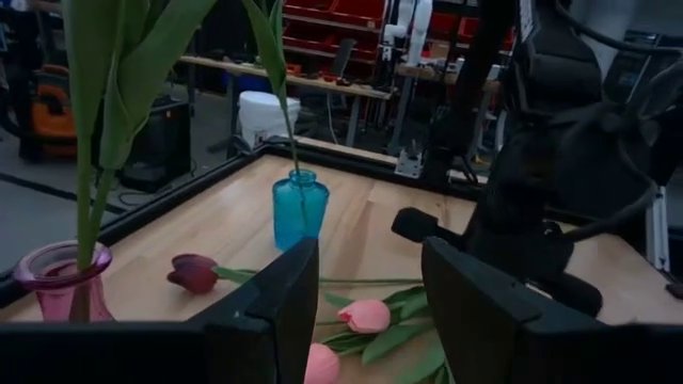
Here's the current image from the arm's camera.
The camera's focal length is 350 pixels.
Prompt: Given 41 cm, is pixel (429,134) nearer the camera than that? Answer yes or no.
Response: No.

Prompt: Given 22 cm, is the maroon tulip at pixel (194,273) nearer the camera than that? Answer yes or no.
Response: No.

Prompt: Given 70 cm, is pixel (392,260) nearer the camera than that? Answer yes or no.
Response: Yes.

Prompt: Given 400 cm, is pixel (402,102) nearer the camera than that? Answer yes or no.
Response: Yes.

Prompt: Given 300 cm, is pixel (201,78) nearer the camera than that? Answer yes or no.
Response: No.

